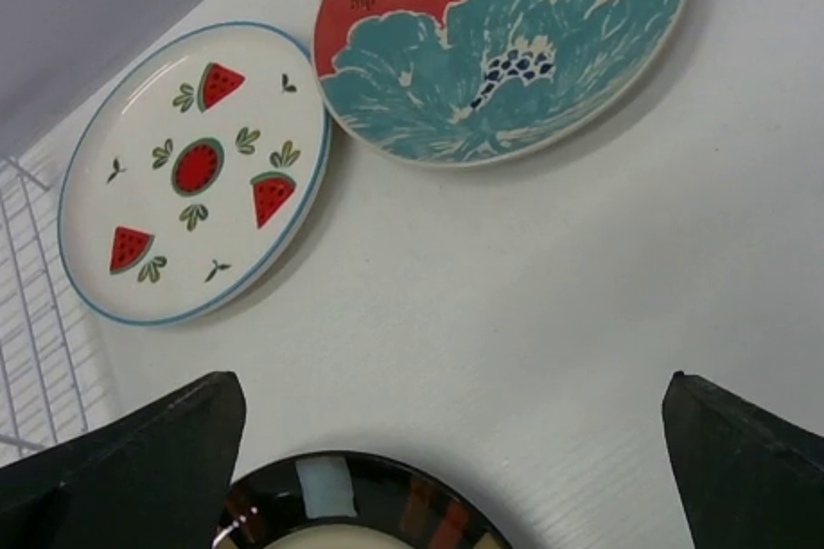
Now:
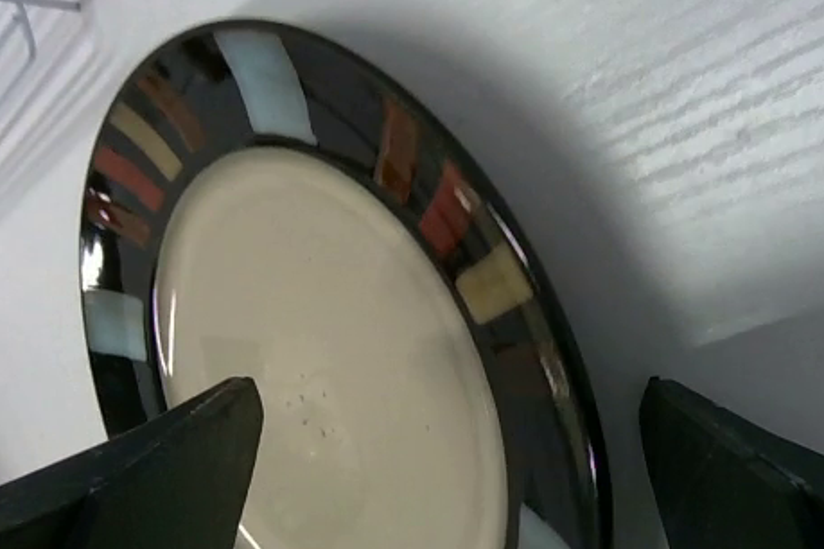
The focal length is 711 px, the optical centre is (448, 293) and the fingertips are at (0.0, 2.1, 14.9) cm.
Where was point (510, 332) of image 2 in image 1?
out of view
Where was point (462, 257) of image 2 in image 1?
out of view
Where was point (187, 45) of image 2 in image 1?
[272, 471]
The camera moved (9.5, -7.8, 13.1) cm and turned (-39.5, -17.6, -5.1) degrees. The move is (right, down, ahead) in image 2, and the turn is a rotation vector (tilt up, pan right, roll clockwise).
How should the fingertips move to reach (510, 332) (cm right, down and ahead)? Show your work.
Match in image 1: out of view, so can't triangulate
Depth ~ 14.3 cm
Right of the camera = (x - centre x) * depth / focal length = (510 - 448) * 14.3 / 711 = 1.2 cm
Down from the camera = (y - centre y) * depth / focal length = (332 - 293) * 14.3 / 711 = 0.8 cm
From the fingertips = (right, down, depth) - fingertips = (1.2, 0.8, 14.3) - (0.0, 2.1, 14.9) = (1.2, -1.3, -0.6) cm
Is that point where the fingertips would close? maybe
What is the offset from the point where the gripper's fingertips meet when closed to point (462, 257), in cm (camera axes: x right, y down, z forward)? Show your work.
Match in image 1: out of view, so can't triangulate
Depth ~ 14.8 cm
Right of the camera = (x - centre x) * depth / focal length = (462 - 448) * 14.8 / 711 = 0.3 cm
Down from the camera = (y - centre y) * depth / focal length = (257 - 293) * 14.8 / 711 = -0.7 cm
From the fingertips = (right, down, depth) - fingertips = (0.3, -0.7, 14.8) - (0.0, 2.1, 14.9) = (0.3, -2.8, -0.1) cm
Is that point where the fingertips would close? no
